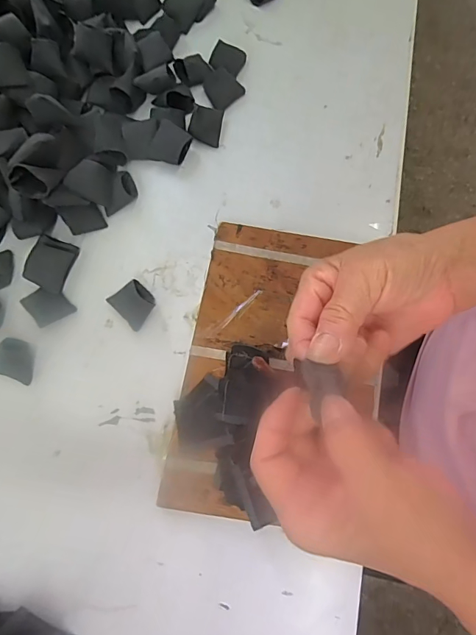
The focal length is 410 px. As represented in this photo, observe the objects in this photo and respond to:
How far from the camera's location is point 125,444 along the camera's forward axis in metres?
0.404

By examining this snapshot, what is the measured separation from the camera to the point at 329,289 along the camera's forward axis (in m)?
0.230

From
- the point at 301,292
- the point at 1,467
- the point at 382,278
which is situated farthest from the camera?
the point at 1,467

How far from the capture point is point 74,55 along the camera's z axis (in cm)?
45.6

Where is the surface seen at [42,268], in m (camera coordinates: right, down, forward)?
(-0.183, -0.050, 0.429)

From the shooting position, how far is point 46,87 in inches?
17.26

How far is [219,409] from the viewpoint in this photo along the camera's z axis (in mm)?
379

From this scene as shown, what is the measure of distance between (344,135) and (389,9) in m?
0.195

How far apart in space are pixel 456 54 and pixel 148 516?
1.622 meters

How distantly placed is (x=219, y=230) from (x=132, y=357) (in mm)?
152

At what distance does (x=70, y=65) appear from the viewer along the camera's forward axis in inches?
18.26

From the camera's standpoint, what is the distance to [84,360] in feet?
1.399

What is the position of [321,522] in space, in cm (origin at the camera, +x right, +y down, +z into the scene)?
(3.9, 9.1, 18.3)

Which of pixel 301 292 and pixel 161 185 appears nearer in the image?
pixel 301 292

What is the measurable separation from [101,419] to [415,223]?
1095 mm

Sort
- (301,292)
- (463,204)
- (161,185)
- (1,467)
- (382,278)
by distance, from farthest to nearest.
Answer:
(463,204)
(161,185)
(1,467)
(301,292)
(382,278)

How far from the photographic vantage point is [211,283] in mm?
413

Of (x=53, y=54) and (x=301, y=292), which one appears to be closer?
(x=301, y=292)

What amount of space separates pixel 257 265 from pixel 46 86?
27.8 cm

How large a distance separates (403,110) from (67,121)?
1.188ft

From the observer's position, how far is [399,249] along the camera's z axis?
0.212 meters

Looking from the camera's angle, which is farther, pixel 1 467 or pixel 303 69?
pixel 303 69

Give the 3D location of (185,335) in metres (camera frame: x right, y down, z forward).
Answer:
(-0.046, 0.015, 0.417)
